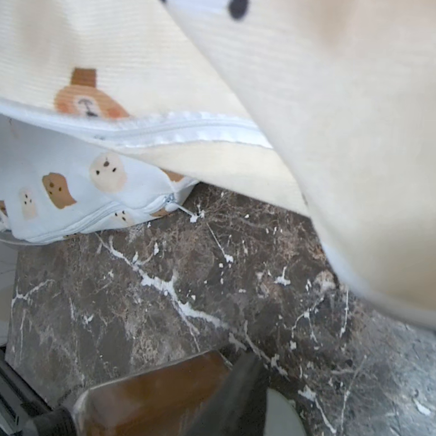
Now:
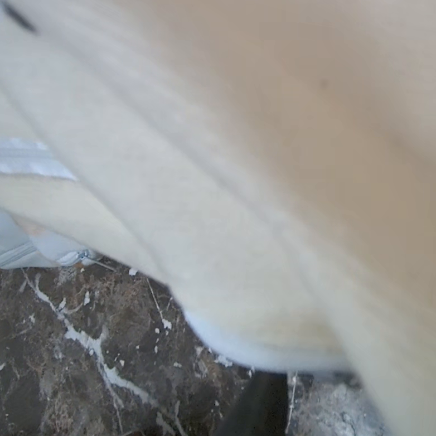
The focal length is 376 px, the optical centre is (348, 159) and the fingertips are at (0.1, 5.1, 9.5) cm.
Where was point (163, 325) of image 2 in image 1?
[226, 259]
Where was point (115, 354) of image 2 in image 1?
[186, 291]
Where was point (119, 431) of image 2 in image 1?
[197, 352]
